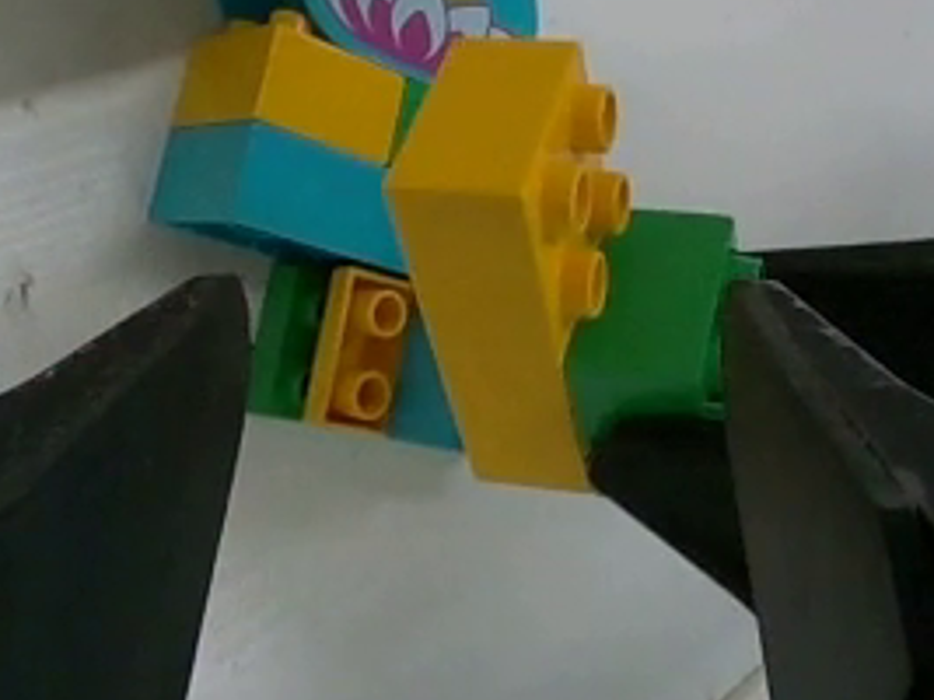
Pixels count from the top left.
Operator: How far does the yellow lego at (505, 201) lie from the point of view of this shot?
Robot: 17.1 cm.
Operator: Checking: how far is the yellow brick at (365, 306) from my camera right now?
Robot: 26.5 cm.
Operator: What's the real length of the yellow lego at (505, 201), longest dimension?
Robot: 6.7 cm.
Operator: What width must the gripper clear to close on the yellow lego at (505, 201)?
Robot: 2.8 cm.
